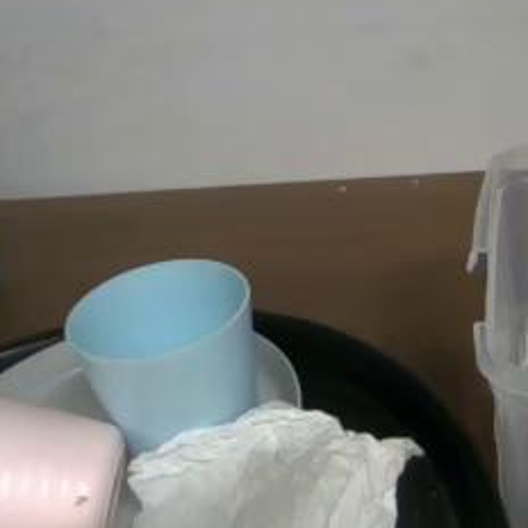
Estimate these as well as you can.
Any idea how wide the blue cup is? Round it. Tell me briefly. The blue cup has a width of 7 centimetres.
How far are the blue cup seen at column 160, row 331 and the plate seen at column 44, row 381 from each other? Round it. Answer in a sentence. Taking depth into account, the blue cup seen at column 160, row 331 and the plate seen at column 44, row 381 are 11 centimetres apart.
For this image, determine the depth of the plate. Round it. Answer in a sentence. The estimated depth of the plate from the camera is 41 centimetres.
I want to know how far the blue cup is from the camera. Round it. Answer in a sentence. The camera sees the blue cup at a depth of 35 centimetres.
